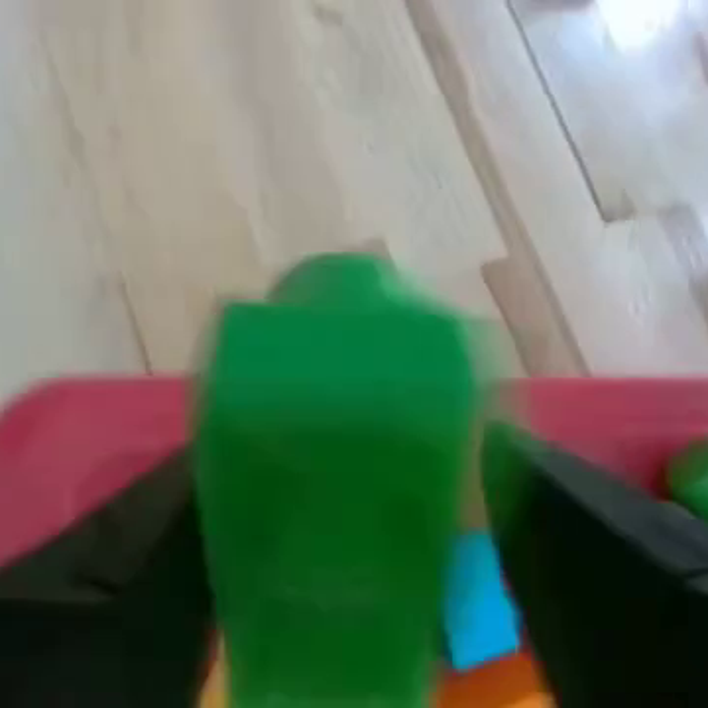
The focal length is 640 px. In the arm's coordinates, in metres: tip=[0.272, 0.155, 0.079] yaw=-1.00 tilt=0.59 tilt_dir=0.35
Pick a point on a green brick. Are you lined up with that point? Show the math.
Green brick: pixel (331, 472)
Going straight down, the gripper lands at: (368, 456)
Gap right in the picture: about -0.012 m
Gap up in the picture: about -0.003 m
Picture right, in the arm's axes = (cos(yaw), sin(yaw)) = (cos(-1.00), sin(-1.00)) = (0.540, -0.841)
Picture up, in the arm's axes = (-sin(yaw), cos(yaw)) = (0.841, 0.540)
Move = gap right * picture right + gap up * picture up = -0.012 * (0.540, -0.841) + (-0.003) * (0.841, 0.540) = (-0.009, 0.008) m
Target = tip + move = (0.272, 0.155) + (-0.009, 0.008) = (0.263, 0.163) m
Length of the move = sqrt((-0.009)^2 + 0.008^2) = 0.012 m
Lined up (within 0.02 m)? 0.012 < 0.02, so yes
